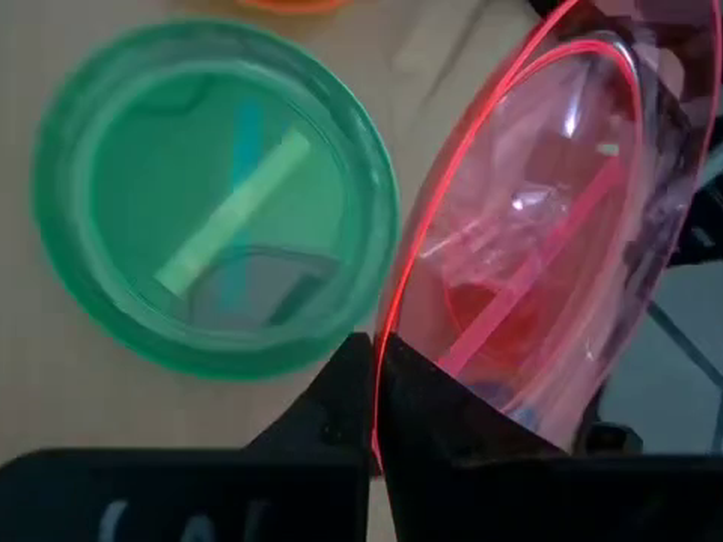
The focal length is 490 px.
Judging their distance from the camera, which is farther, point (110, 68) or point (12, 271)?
point (12, 271)

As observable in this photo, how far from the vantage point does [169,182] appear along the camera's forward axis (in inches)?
7.71

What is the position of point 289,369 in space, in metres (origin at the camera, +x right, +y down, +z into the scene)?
(-0.030, 0.041, 0.201)

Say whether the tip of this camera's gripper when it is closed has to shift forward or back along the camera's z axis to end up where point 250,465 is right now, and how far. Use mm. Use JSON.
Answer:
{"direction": "back", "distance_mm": 76}

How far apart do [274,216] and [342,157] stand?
4.6 cm

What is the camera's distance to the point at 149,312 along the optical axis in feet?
0.595

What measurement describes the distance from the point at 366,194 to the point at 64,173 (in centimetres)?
12.8

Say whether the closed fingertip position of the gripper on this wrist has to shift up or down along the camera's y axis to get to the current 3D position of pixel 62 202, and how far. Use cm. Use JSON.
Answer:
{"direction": "up", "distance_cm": 4.5}

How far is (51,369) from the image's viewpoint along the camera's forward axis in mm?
287

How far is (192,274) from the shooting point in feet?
0.637

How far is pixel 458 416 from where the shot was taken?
69 mm

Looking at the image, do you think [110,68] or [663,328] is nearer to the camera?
[110,68]

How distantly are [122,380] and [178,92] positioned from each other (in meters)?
0.193

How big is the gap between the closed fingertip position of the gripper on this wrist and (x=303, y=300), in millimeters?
110

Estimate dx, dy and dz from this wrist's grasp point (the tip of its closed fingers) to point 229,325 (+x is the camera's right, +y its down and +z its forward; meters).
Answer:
(-0.058, 0.002, 0.087)

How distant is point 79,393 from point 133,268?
161 millimetres

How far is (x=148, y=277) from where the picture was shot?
0.185 m

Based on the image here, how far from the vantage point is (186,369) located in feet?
0.595

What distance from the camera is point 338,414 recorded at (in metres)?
0.068

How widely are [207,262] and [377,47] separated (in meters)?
0.346

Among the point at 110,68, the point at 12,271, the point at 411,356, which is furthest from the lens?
the point at 12,271

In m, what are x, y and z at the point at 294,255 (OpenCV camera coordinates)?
(-0.030, -0.007, 0.218)

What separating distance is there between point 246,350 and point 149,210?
0.068m

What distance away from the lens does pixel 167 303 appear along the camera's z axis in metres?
0.187

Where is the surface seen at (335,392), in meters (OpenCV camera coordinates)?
(-0.004, 0.019, 0.075)

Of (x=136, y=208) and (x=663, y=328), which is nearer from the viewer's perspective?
(x=136, y=208)

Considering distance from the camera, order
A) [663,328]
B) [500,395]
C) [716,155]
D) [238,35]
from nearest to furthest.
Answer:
[500,395], [238,35], [716,155], [663,328]
